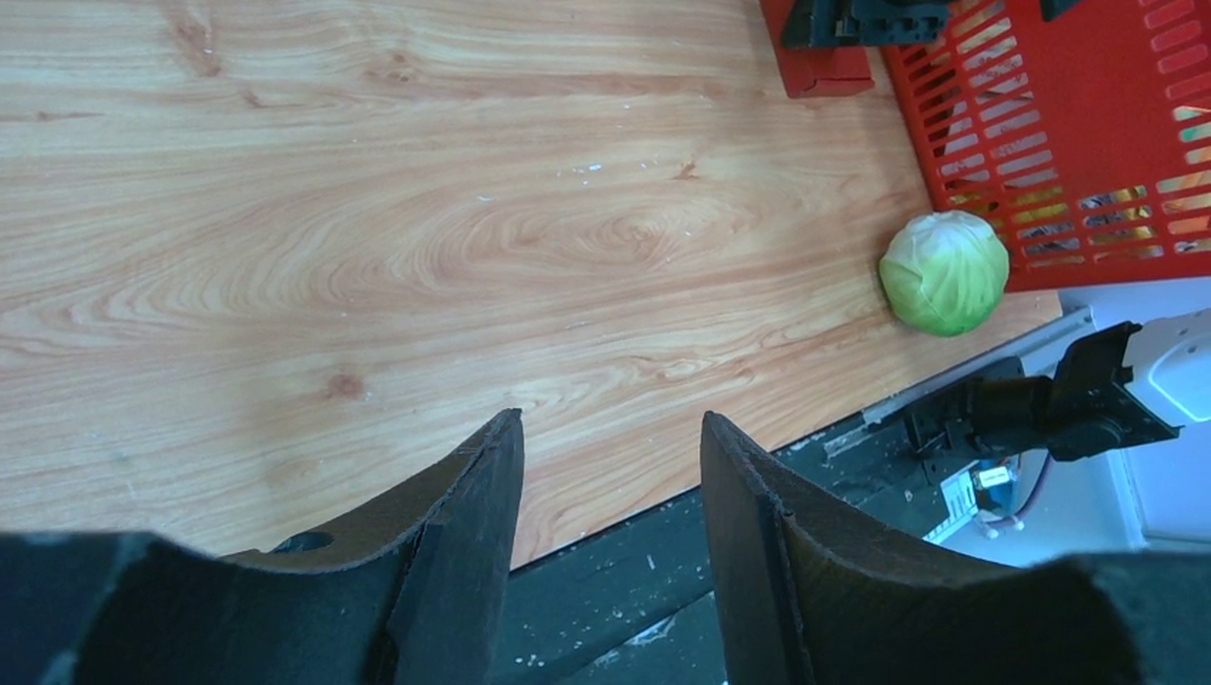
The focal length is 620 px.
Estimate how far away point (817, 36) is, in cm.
42.5
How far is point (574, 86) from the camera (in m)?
0.386
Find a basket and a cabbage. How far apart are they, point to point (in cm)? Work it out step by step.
Basket: at (1057, 110), depth: about 46.7 cm
Cabbage: at (944, 264), depth: about 46.4 cm
Difference across the image: about 14.9 cm
Depth difference = 46.7 - 46.4 = 0.3 cm
Distance = sqrt(difference across the image^2 + depth difference^2) = sqrt(14.9^2 + 0.3^2) = 14.9 cm
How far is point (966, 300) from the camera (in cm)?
46.6
